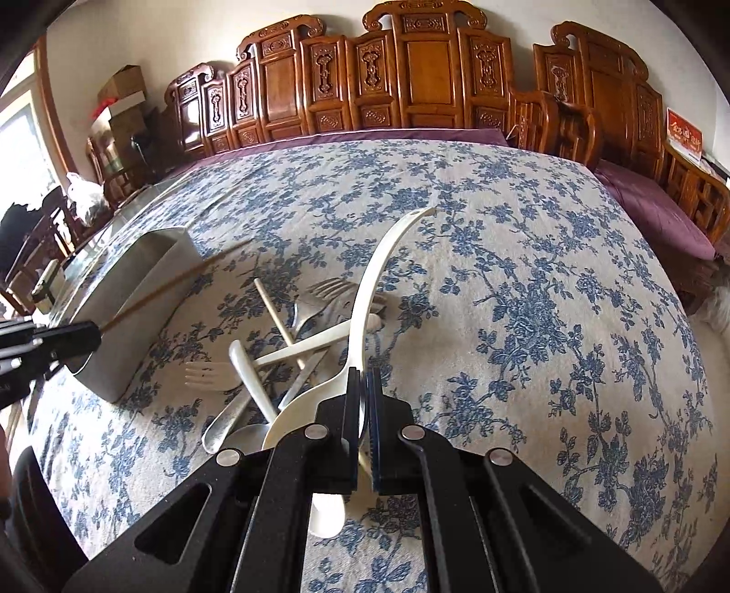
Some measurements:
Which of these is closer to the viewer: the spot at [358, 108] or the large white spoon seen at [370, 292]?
The large white spoon seen at [370, 292]

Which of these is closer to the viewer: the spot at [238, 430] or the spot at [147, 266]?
The spot at [238, 430]

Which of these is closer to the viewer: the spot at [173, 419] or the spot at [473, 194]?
The spot at [173, 419]

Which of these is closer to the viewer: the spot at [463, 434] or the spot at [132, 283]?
The spot at [463, 434]

